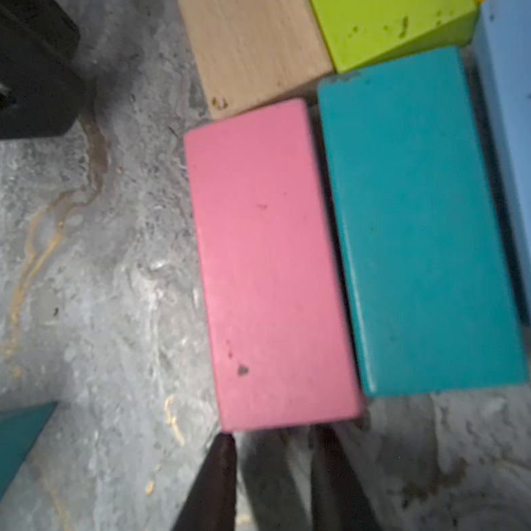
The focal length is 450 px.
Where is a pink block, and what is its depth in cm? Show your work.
Pixel: (268, 261)
Endpoints: (202, 275), (335, 257)
Size in the image = sqrt((335 - 202)^2 + (275 - 257)^2) = 134 px
Real size: about 2.7 cm
Depth = focal length * real size / size in the image = 450 * 2.7 / 134 = 9.1 cm
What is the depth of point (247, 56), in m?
0.10
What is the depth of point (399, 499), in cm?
9.2
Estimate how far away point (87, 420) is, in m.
0.11
